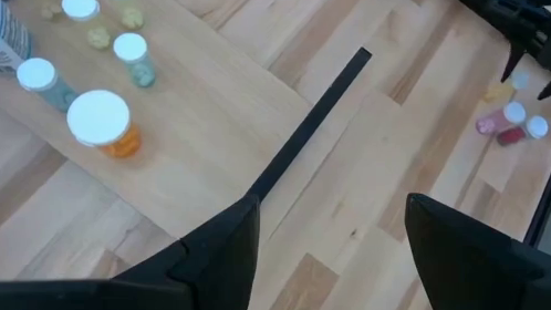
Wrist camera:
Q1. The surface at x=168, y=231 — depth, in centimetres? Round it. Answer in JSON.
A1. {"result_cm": 34}

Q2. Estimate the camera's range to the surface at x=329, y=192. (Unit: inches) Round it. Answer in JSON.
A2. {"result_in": 17}

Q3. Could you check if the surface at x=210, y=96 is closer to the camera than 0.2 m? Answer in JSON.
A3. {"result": false}

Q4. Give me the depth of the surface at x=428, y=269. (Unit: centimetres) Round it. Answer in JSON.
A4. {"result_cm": 9}

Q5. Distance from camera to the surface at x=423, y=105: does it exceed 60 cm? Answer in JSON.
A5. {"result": false}

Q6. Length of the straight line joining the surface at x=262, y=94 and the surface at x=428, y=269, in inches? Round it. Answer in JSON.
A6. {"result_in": 13}

